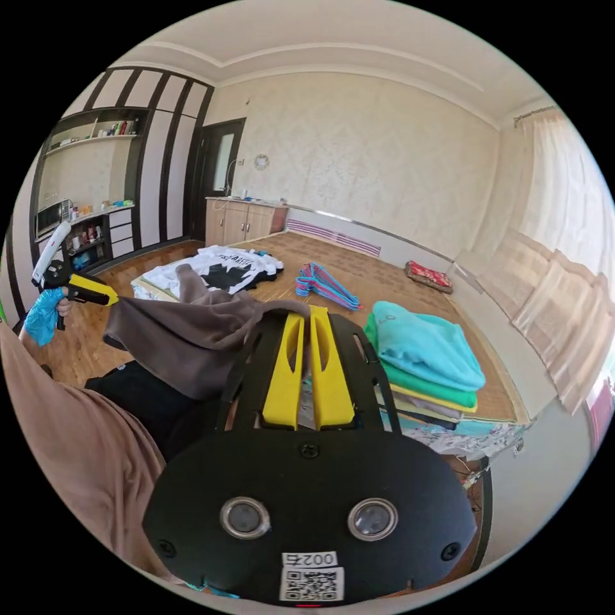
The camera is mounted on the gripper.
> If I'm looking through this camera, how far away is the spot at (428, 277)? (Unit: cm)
199 centimetres
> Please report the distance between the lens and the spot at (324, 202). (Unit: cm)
235 centimetres
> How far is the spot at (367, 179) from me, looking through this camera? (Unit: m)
2.02 metres
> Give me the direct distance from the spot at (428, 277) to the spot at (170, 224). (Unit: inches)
182 inches
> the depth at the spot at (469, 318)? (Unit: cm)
144 centimetres
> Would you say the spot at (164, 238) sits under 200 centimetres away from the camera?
nope
